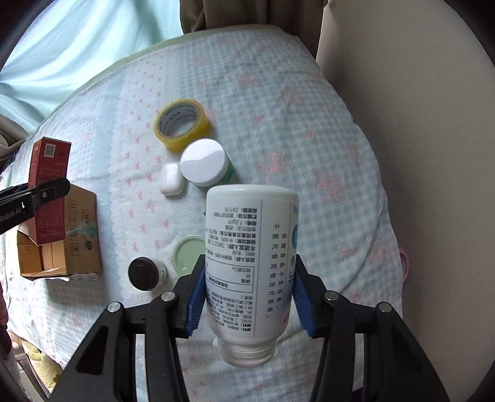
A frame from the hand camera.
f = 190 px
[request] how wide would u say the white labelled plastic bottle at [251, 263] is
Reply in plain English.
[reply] Approximately 4.6 cm.
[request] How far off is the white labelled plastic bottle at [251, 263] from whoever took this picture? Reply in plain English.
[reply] 8.1 cm.
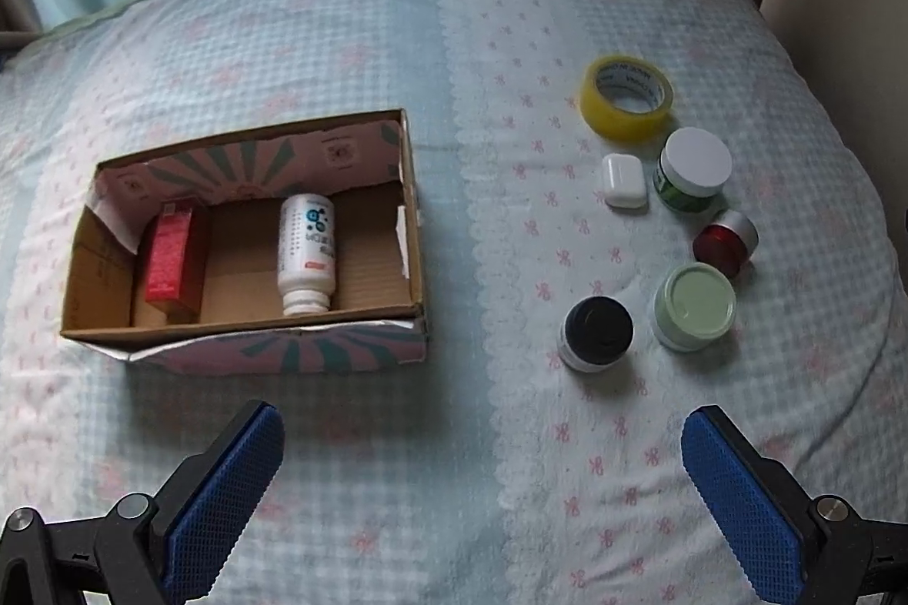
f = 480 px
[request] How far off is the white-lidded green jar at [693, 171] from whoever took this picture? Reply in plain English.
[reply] 39.8 cm.
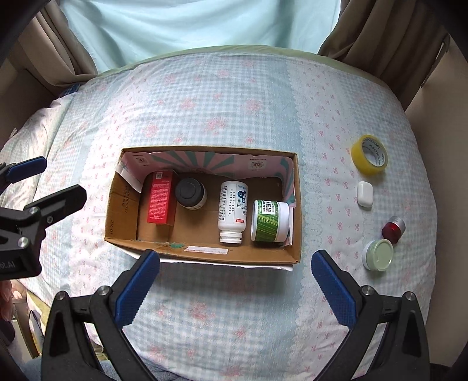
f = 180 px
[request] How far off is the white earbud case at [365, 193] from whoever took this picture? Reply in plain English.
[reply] 31.9 cm.
